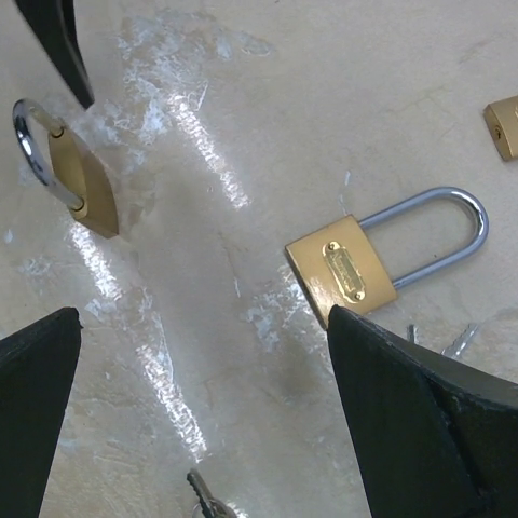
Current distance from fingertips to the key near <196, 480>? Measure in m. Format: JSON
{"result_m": 0.153}

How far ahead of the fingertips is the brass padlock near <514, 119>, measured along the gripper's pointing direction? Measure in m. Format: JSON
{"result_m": 0.146}

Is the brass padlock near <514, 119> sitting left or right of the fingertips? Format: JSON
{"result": "right"}

